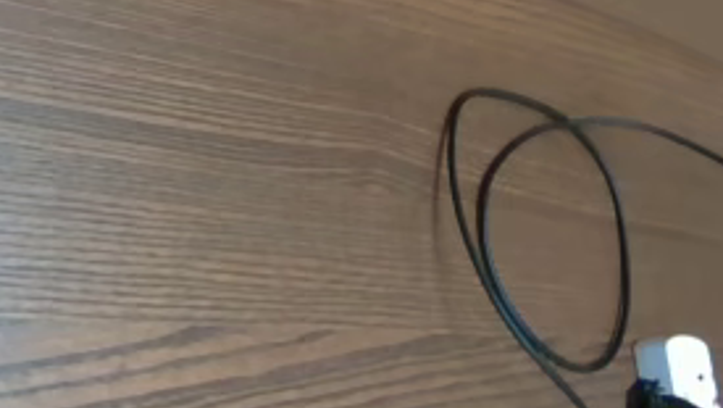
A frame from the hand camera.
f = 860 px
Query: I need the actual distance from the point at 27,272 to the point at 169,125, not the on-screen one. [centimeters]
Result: 10.3 centimeters
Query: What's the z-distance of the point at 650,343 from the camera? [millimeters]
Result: 633 millimeters
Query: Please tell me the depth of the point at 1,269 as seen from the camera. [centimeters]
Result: 33.2 centimeters
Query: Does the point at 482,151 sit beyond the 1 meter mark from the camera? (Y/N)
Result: N
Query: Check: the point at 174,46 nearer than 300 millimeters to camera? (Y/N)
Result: N
